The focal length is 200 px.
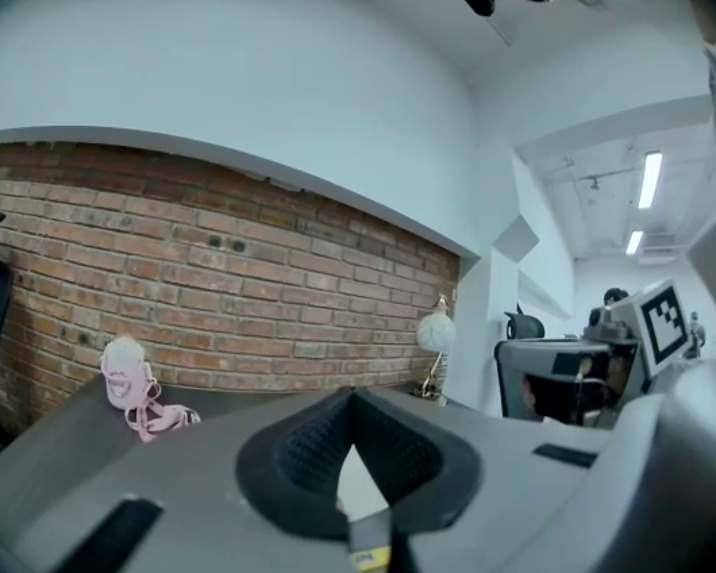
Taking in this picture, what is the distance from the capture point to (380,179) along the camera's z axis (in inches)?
25.58

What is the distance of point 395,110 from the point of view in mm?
703

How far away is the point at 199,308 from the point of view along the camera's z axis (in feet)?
1.608

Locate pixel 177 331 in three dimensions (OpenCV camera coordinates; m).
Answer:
(-0.508, 0.128, 0.454)

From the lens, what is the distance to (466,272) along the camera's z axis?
104.8 centimetres

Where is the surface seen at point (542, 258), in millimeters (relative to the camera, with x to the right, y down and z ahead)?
(1847, -280, 1638)

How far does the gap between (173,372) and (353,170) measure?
81.8cm

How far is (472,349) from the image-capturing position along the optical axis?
0.938 m

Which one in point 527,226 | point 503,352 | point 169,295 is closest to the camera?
point 503,352

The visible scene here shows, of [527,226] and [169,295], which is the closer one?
[169,295]

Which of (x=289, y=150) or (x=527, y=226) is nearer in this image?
(x=289, y=150)

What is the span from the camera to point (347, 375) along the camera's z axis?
73.1 cm

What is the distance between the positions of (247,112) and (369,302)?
74.2cm

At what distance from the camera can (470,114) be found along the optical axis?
3.495ft

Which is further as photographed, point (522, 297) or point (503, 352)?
point (522, 297)

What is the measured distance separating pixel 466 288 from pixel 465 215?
38.5cm

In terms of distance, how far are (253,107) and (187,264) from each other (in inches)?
19.18

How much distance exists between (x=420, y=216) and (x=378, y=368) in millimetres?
627

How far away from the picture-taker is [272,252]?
601mm

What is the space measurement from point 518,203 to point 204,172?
51.33 inches

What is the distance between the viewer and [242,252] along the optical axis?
1.822 ft

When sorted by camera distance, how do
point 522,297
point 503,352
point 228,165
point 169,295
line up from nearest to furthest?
point 503,352 < point 169,295 < point 228,165 < point 522,297

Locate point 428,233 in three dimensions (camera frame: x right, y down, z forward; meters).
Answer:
(0.298, -0.224, 0.819)
